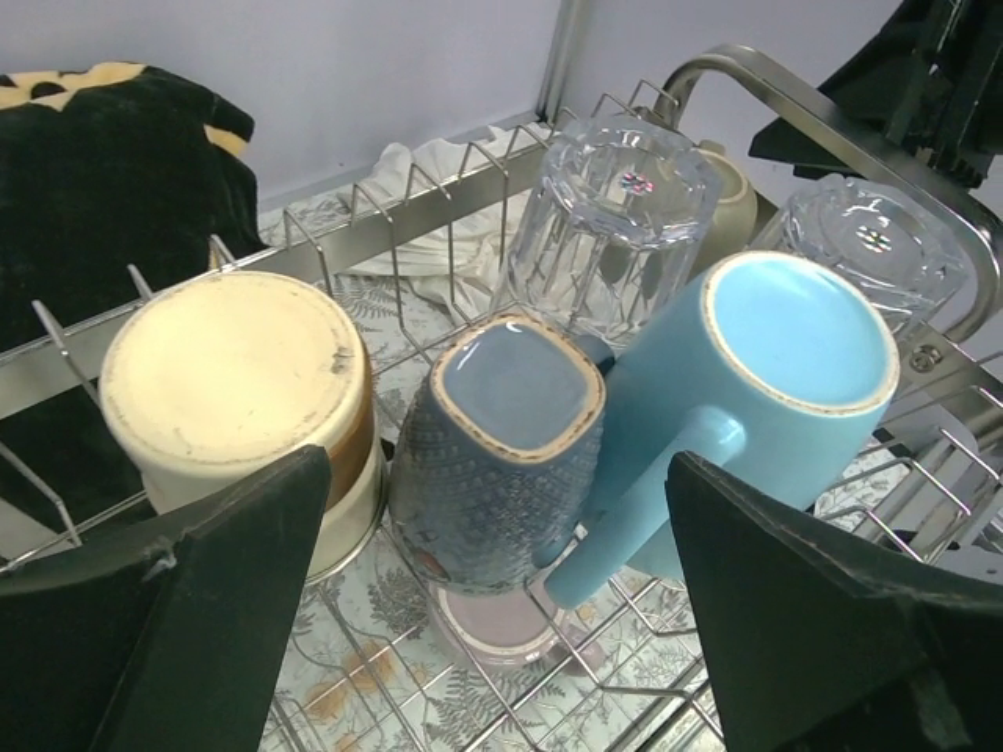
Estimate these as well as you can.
Operator: With only leftward moves allowed in the camera's view, which of the mug seen at (496, 453) or the light blue cup seen at (764, 372) should be moved to close the gap between them?
Robot: the light blue cup
Operator: Sliding the light blue cup seen at (764, 372) toward the mug seen at (496, 453)? Push it right or left, as the camera sees it?
Robot: left
